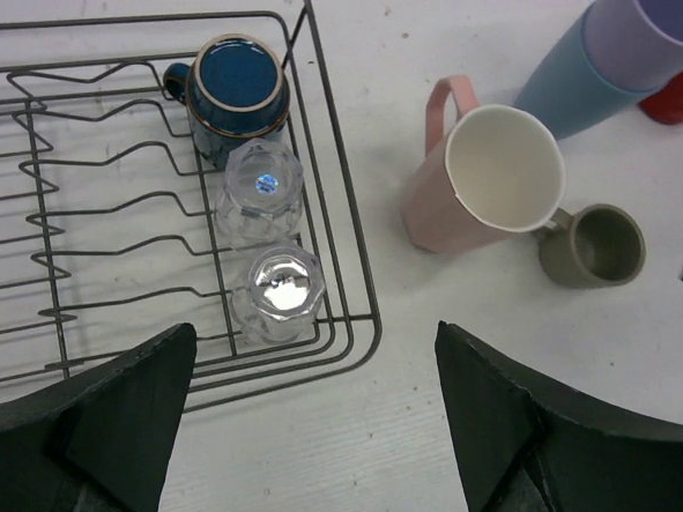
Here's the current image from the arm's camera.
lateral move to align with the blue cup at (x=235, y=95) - Left by 49 mm
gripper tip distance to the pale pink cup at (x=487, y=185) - 229 mm
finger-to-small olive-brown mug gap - 340 mm
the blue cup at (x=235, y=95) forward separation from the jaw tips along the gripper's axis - 173 mm
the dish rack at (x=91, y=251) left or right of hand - Left
